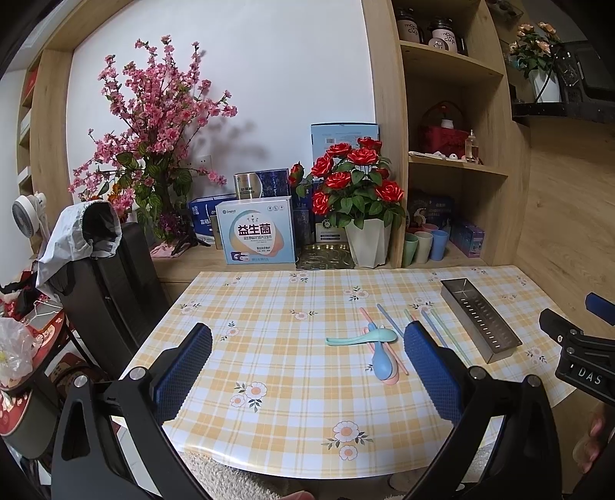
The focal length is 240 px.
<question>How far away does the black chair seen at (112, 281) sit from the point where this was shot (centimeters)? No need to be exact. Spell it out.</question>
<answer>fifty-six centimetres</answer>
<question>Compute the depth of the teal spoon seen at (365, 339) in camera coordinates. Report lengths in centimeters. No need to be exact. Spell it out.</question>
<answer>forty-five centimetres</answer>
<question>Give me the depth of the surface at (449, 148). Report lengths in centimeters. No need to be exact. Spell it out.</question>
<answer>seventy-one centimetres</answer>
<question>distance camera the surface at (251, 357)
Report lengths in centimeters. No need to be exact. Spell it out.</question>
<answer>forty-four centimetres</answer>
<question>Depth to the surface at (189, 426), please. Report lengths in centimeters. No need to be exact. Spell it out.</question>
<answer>twenty-eight centimetres</answer>
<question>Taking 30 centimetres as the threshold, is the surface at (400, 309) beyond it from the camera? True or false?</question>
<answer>true</answer>
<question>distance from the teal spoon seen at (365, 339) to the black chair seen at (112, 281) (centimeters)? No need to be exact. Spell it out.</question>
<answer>seventy-four centimetres</answer>
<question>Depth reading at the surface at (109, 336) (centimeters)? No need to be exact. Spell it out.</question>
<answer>fifty-six centimetres</answer>
